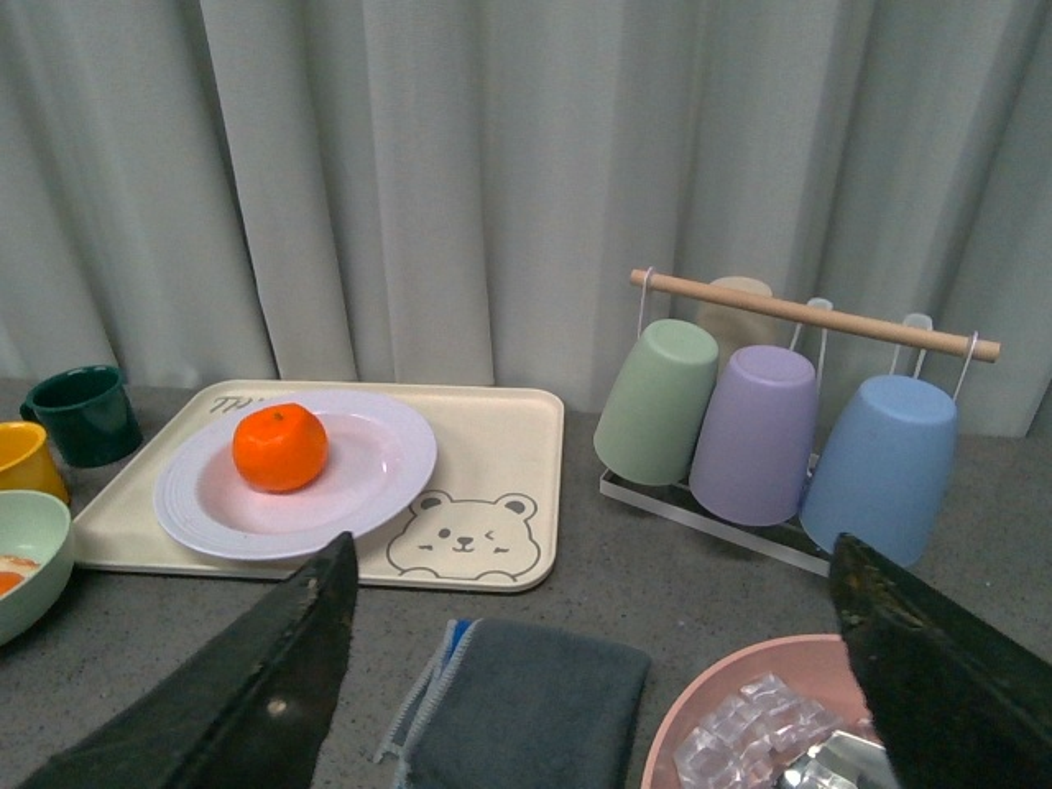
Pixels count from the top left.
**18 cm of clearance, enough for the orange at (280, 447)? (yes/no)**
Yes

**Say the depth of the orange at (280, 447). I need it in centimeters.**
52.3

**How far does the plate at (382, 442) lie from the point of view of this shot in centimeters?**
59.4

